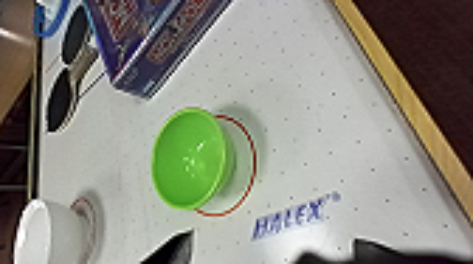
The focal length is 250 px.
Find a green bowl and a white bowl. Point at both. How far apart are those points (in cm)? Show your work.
Green bowl: pixel (192, 167), depth ≈ 32.1 cm
White bowl: pixel (49, 231), depth ≈ 39.1 cm
Difference across the image ≈ 25.8 cm
Depth difference = 39.1 - 32.1 = 7.0 cm
Total distance = sqrt(difference across the image^2 + depth difference^2) = sqrt(25.8^2 + 7.0^2) = 26.7 cm
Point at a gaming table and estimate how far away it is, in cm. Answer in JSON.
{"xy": [339, 127], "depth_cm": 23.4}
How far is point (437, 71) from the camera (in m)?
0.840
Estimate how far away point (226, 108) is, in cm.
31.9
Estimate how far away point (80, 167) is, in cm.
53.4
